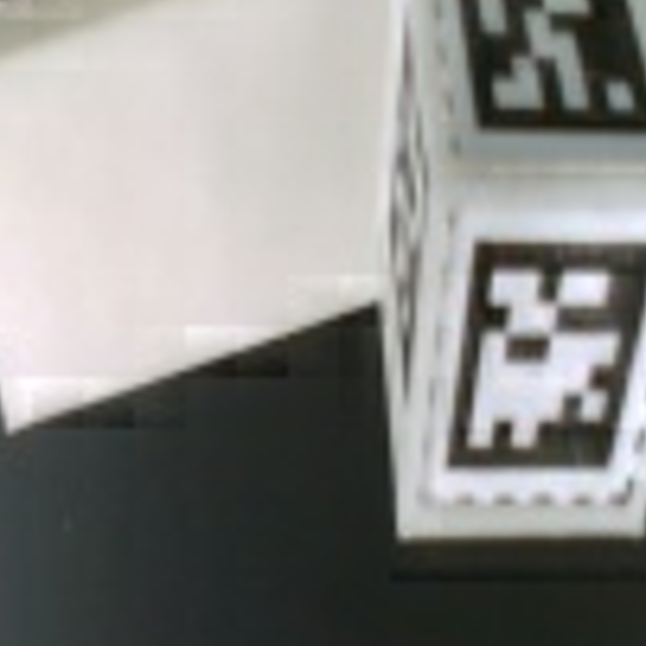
Guess how far the surface at 60,578 is from the lens. No need to be exact. Answer in a sentence.
Answer: From the viewpoint of this photo, the surface at 60,578 is 27cm away.
At what distance from the camera does the surface at 354,623 appear? No need to be exact. Answer in a sentence.
Answer: The surface at 354,623 appears at a camera distance of 27cm.
Can you tell how far the surface at 47,124 is from the camera? No need to be exact. Answer in a sentence.
Answer: The surface at 47,124 sits 14cm from the camera.
Along the viewing direction, how far away is the surface at 572,118? No need to be exact. Answer in a sentence.
Answer: From the viewpoint of this photo, the surface at 572,118 is 11cm away.
Is it the case that the surface at 41,598 lies farther from the camera than the surface at 143,246?
Answer: Yep.
Give me the range from the camera to the surface at 246,105. No need to be exact. Answer in a sentence.
Answer: The camera is separated from the surface at 246,105 by 14cm.
